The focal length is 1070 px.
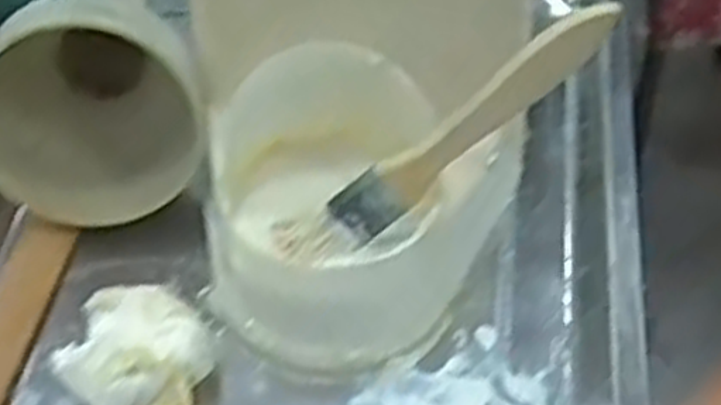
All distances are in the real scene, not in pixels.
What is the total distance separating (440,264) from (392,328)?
32 mm

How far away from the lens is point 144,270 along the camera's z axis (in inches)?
18.13

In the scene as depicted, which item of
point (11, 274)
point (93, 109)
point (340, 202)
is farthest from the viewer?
point (93, 109)

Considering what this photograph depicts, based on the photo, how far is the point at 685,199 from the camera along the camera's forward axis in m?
1.39

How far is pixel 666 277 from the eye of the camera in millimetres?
1425

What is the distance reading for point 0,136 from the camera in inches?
18.24

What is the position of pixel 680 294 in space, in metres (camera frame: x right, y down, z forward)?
(0.432, 0.123, 1.422)

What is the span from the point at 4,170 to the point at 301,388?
0.15m

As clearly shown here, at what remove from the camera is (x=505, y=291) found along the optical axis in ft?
1.46

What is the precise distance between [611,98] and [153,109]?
0.701ft

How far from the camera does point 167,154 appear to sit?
0.49 m

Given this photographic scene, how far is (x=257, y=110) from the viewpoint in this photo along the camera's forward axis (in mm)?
421

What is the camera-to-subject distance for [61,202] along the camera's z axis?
462 millimetres

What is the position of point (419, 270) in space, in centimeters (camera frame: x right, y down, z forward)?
(2.3, 2.6, 41.0)

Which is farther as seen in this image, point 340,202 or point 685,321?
point 685,321

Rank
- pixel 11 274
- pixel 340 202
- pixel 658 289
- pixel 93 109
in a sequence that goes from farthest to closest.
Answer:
pixel 658 289 → pixel 93 109 → pixel 11 274 → pixel 340 202

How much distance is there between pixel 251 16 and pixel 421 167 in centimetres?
9.3

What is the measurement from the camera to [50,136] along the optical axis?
1.588 ft

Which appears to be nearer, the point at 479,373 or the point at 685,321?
the point at 479,373

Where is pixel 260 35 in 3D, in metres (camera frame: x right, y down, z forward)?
(-0.039, -0.065, 0.429)

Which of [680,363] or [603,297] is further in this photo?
[680,363]

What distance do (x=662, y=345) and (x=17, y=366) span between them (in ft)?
3.79

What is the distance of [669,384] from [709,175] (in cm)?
30.5
